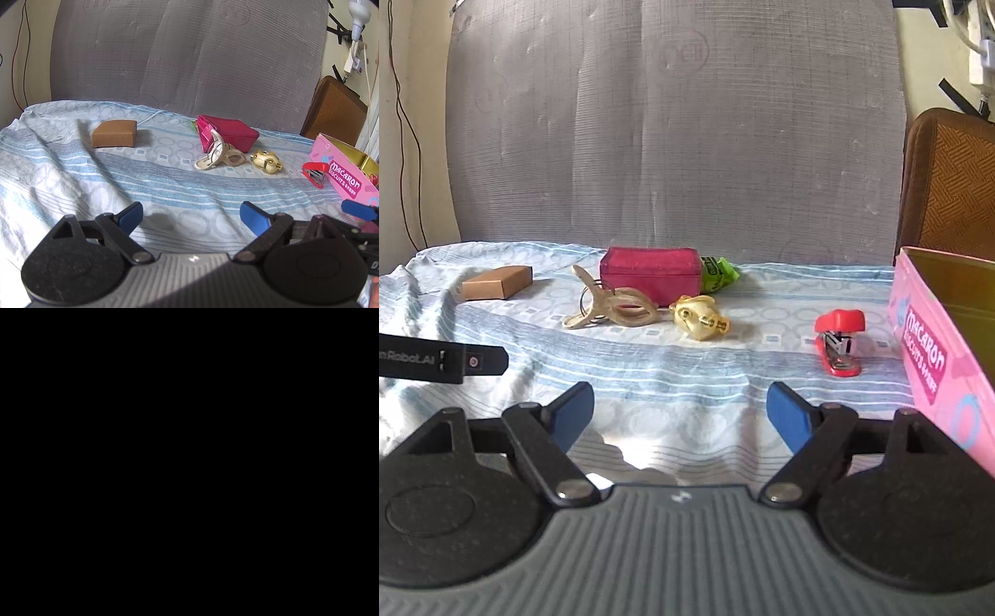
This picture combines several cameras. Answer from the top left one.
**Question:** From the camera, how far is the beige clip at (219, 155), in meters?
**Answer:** About 0.250 meters.

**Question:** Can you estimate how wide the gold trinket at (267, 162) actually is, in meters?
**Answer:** Somewhere near 0.035 meters.

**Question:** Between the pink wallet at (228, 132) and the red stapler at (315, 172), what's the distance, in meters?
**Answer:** Looks like 0.191 meters.

